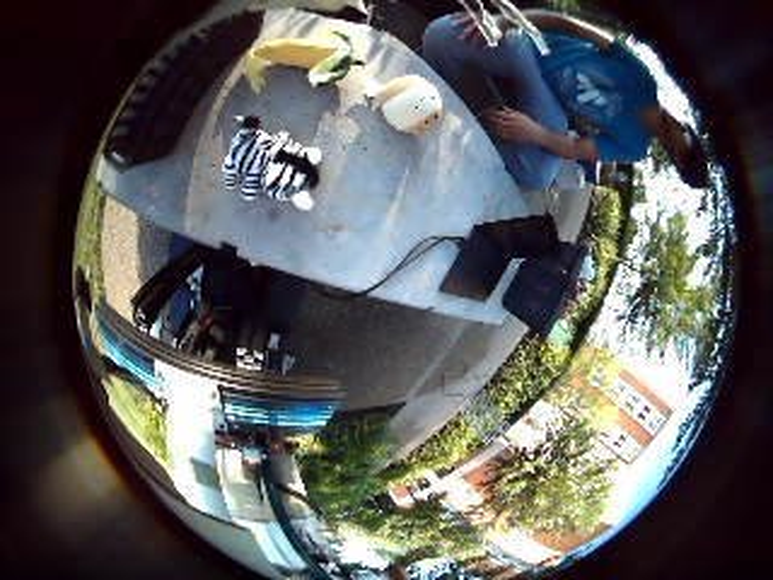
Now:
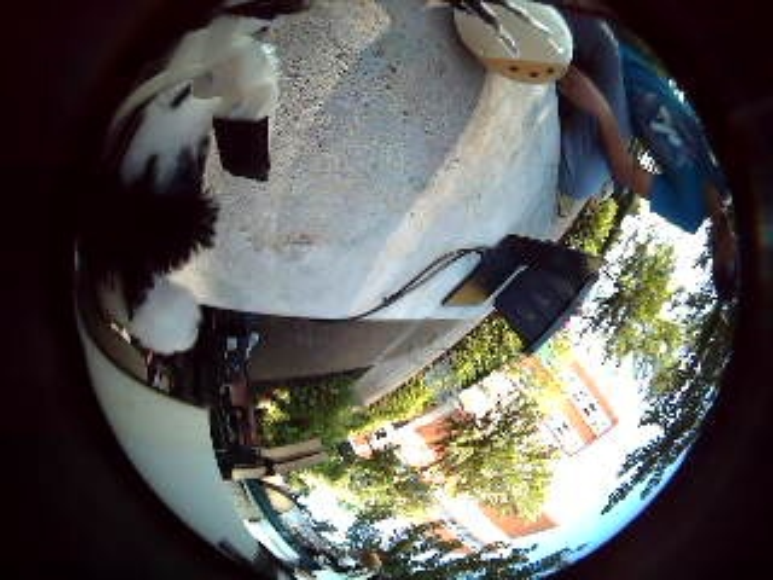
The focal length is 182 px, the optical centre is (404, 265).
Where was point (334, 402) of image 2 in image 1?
[368, 439]
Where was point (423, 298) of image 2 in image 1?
[422, 285]
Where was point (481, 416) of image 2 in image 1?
[532, 449]
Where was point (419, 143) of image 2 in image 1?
[385, 177]
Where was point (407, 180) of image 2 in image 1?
[383, 195]
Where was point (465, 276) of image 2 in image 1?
[451, 263]
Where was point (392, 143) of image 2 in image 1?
[373, 179]
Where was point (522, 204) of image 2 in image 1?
[479, 202]
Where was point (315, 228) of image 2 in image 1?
[343, 220]
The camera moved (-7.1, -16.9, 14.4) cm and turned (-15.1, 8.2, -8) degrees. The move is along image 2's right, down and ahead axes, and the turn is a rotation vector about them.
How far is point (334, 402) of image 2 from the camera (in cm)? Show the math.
Same point in image 1: (368, 439)
Lens distortion: too large to triangulate
Depth by eye ≈ 159.6 cm
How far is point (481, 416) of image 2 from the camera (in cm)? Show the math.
Same point in image 1: (532, 449)
Lens distortion: too large to triangulate
Depth by eye ≈ 373.4 cm
